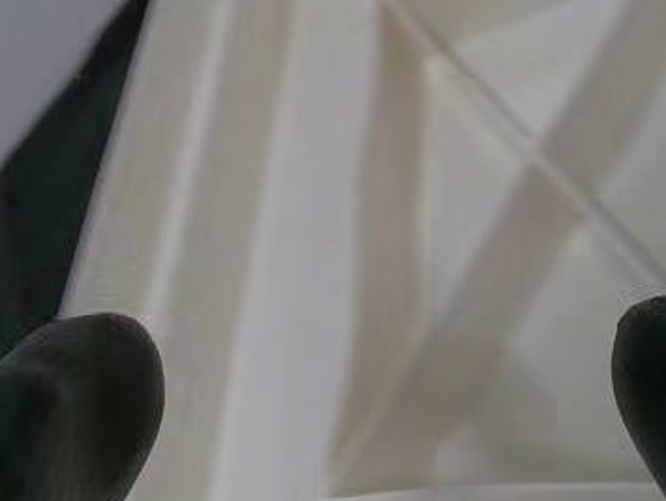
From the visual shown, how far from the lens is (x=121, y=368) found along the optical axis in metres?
0.09

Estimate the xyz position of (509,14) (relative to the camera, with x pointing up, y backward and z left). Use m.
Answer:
(0.062, -0.204, -0.047)

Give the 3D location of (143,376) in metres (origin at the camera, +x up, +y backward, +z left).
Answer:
(-0.016, -0.093, 0.023)

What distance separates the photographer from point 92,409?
0.08 metres

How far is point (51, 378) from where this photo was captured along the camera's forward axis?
0.07 m

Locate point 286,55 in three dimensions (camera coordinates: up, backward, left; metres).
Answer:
(0.065, -0.256, 0.016)

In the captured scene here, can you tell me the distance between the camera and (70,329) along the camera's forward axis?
0.09m

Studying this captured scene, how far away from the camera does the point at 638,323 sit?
0.312 feet

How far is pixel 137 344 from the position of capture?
94 millimetres

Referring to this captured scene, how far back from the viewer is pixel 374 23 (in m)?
0.23

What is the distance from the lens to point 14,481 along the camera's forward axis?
0.06m

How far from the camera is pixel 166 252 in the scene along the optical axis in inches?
9.29
